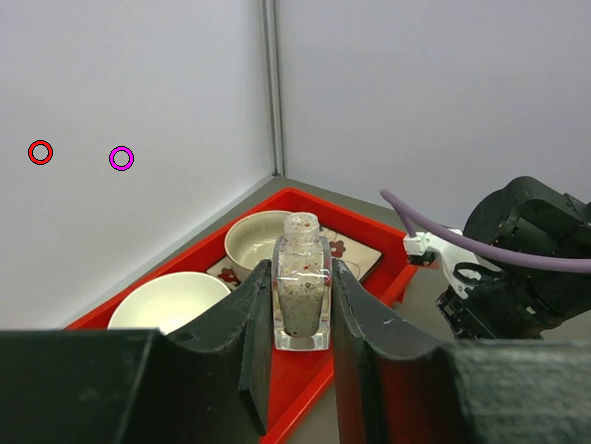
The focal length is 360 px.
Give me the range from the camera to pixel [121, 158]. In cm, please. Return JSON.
{"value_cm": 56.8}
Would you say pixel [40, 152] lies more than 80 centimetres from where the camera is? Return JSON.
{"value": false}
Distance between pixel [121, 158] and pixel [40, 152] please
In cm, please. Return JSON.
{"value_cm": 11.6}
